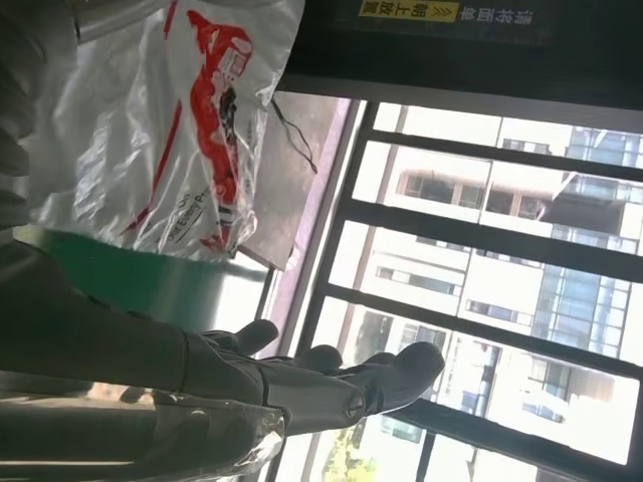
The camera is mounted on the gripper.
**Question:** What distance is the spot at <642, 106> from the camera at? Roughly is fine.
**Answer:** About 12 inches.

**Question:** Compute the norm of the vector from the spot at <596, 97> to the spot at <489, 93>. Roughly is fine.
**Answer:** ~3 inches

**Question:** Guess how far the spot at <449, 379> is from the lens. Roughly is fine.
**Answer:** It's 89 inches away.

**Question:** Under 19 inches from the camera, the spot at <496, 47>?
**Answer:** yes

**Question:** Checking: how far is the spot at <441, 86> from my camera right now? Roughly is fine.
**Answer:** Looks like 14 inches.

